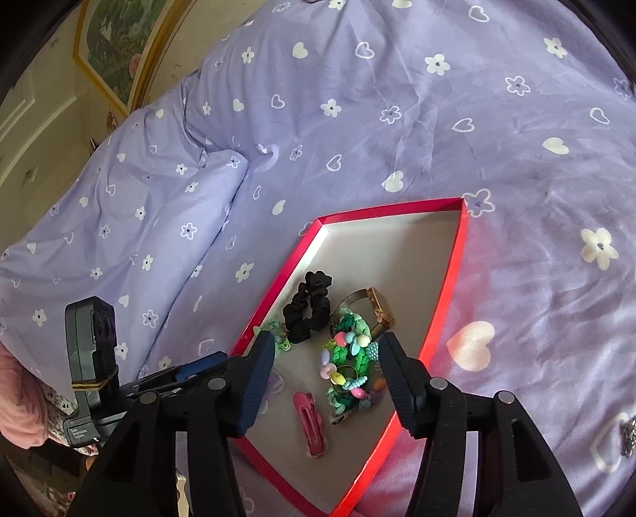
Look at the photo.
The distance between the lens and point <418, 418> is 6.5 centimetres.
Measured from the camera, point <262, 465> is 15.0 centimetres away.
Point <516, 327> lies at roughly 12.9 centimetres from the camera.
distance from point <384, 259> to point <242, 101> is roughly 56.0 centimetres
